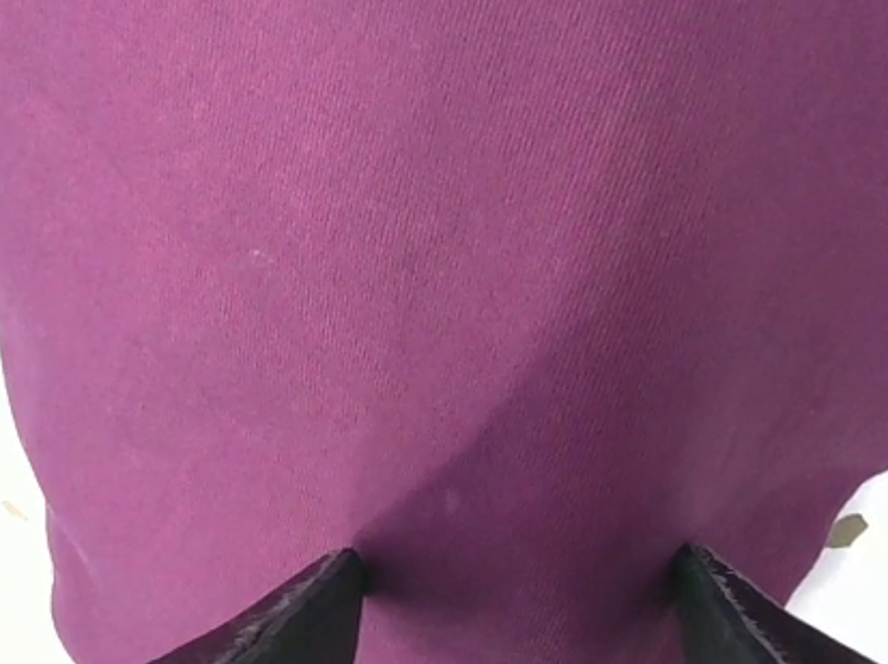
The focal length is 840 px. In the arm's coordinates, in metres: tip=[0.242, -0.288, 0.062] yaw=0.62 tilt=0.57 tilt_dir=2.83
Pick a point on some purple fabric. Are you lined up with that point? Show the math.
Purple fabric: at (512, 248)
Spot straight below the gripper: (520, 559)
Gap right in the picture ≈ 0.005 m
Gap up in the picture ≈ 0.058 m
Picture right, in the arm's axes = (cos(yaw), sin(yaw)) = (cos(0.62), sin(0.62)) = (0.814, 0.581)
Picture up, in the arm's axes = (-sin(yaw), cos(yaw)) = (-0.581, 0.814)
Move = gap right × picture right + gap up × picture up = 0.005 × (0.814, 0.581) + 0.058 × (-0.581, 0.814) = (-0.030, 0.050) m
New position = tip + move = (0.242, -0.288) + (-0.030, 0.050) = (0.212, -0.238) m
Distance to move = √((-0.030)² + 0.050²) = 0.058 m
Lined up (within 0.02 m)? 0.058 ≥ 0.02, so no
